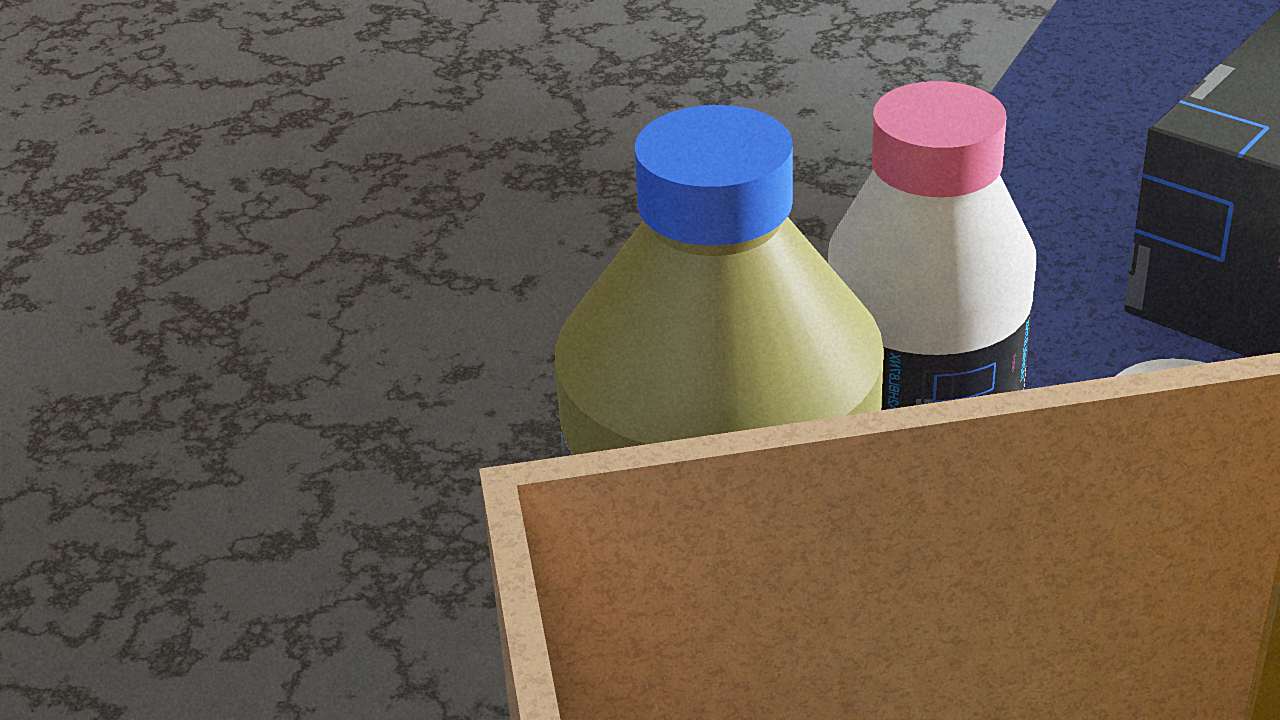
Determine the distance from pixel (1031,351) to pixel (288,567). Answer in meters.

1.01 meters

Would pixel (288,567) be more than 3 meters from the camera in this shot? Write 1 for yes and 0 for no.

0

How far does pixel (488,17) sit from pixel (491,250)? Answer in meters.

0.48 meters

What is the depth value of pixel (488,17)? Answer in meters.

2.21 meters

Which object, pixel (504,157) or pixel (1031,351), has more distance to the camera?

pixel (504,157)

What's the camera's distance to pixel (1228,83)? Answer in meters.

0.56 meters

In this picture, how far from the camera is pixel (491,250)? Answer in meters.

1.83 meters

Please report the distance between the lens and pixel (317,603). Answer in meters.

1.46 meters

